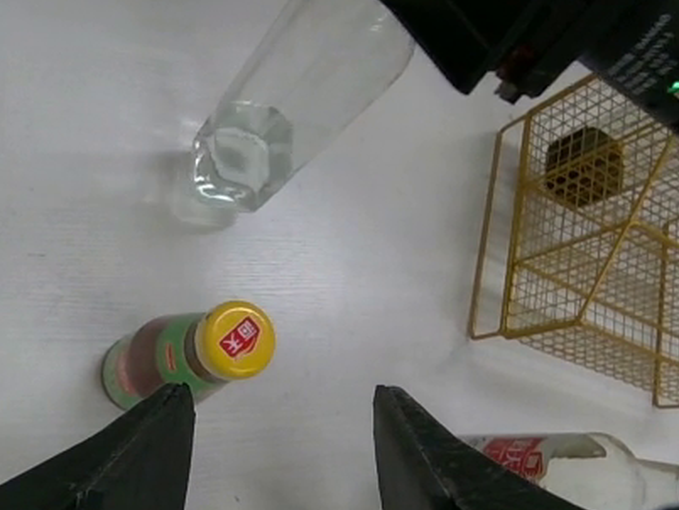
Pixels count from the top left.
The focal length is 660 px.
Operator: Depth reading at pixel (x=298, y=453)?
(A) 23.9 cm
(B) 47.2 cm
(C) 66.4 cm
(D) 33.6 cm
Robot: B
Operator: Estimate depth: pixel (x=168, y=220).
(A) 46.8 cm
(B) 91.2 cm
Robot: A
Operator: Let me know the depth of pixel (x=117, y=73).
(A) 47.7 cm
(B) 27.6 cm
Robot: A
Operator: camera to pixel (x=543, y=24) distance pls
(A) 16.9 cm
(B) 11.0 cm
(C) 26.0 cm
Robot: C
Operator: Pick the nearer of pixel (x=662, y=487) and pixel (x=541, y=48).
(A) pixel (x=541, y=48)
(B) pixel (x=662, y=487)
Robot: A
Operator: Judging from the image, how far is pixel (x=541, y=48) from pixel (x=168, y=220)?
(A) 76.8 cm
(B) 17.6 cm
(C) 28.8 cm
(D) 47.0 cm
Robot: C
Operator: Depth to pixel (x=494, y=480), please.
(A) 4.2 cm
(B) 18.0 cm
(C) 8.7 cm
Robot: C
